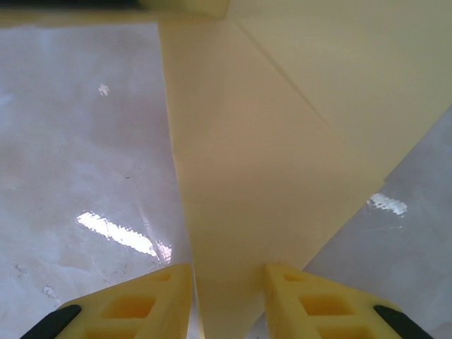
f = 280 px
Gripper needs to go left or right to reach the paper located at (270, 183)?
right
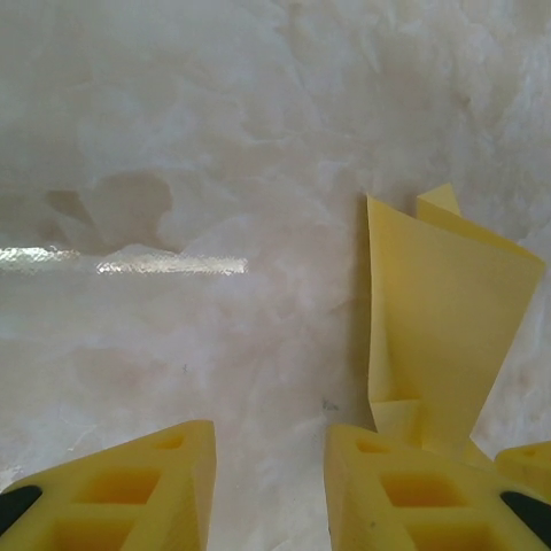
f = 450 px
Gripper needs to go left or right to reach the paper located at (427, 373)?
right
